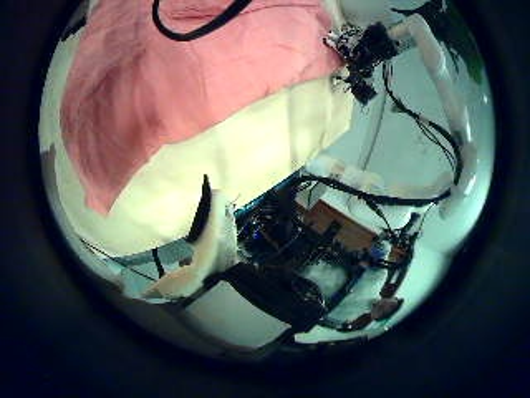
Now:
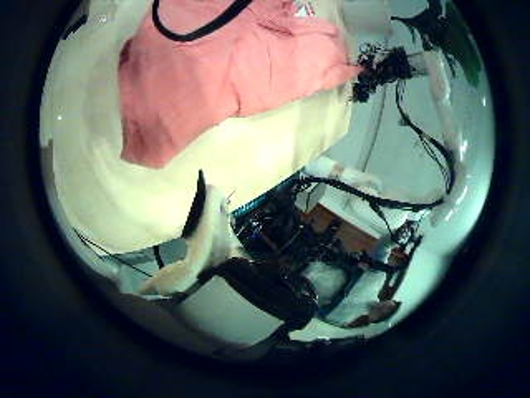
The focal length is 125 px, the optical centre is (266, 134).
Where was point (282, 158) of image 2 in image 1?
[279, 156]
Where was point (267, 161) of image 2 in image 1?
[263, 161]
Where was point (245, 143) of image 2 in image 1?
[238, 143]
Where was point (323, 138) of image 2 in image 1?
[322, 135]
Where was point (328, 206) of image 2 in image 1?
[330, 202]
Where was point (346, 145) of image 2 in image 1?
[347, 141]
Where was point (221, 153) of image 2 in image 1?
[212, 154]
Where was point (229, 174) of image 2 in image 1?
[222, 176]
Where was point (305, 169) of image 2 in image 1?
[305, 168]
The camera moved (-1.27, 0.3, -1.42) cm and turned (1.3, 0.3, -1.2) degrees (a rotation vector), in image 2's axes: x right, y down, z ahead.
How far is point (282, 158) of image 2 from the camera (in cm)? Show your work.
Same point in image 1: (279, 156)
Lens distortion: small
Corrected for the turn = (279, 156) rotated by (-1.3, -0.3, 1.2) degrees = (278, 159)
Parallax in x = 278 - 282 = -4 px, too small to triangulate
Depth by eye: about 33.6 cm
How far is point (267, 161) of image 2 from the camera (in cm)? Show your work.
Same point in image 1: (263, 161)
Lens distortion: small
Corrected for the turn = (263, 161) rotated by (-1.3, -0.3, 1.2) degrees = (262, 164)
Parallax in x = 262 - 267 = -5 px, too small to triangulate
Depth by eye: about 30.1 cm
